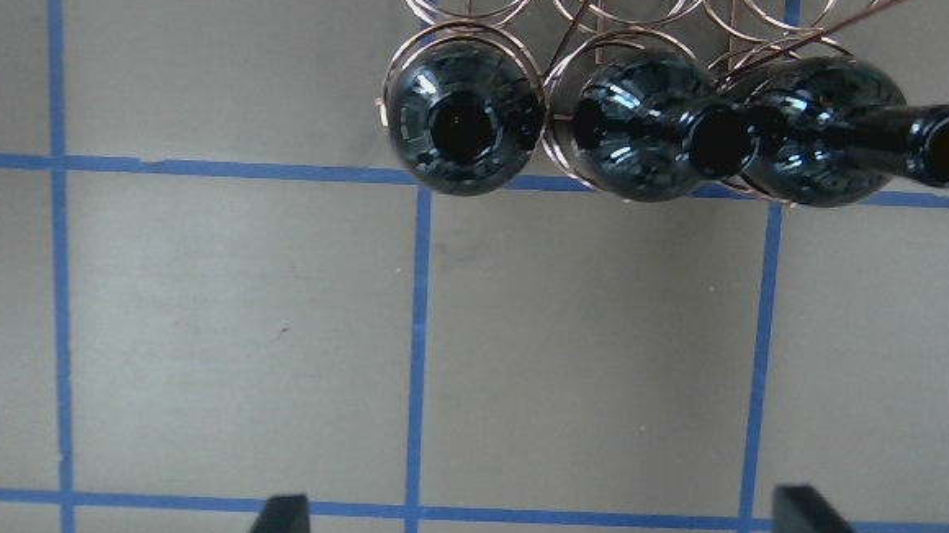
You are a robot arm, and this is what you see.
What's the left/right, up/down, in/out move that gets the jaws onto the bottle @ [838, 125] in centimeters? 14.0 cm right; 8.7 cm up; 16.9 cm forward
